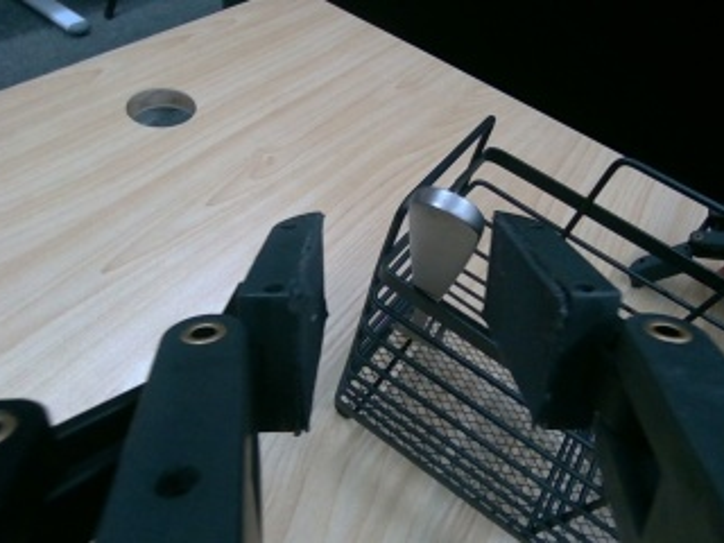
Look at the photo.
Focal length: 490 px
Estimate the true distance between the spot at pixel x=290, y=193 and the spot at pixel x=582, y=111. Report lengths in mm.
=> Around 754 mm, point to point.
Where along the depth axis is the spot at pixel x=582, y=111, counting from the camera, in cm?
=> Around 89.2 cm.
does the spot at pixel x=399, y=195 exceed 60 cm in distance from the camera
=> No.
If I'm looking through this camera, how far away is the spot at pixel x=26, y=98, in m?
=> It's 0.361 m away.
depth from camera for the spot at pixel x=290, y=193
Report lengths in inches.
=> The spot at pixel x=290, y=193 sits about 13.5 in away.
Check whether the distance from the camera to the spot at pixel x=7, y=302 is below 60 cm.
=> Yes.
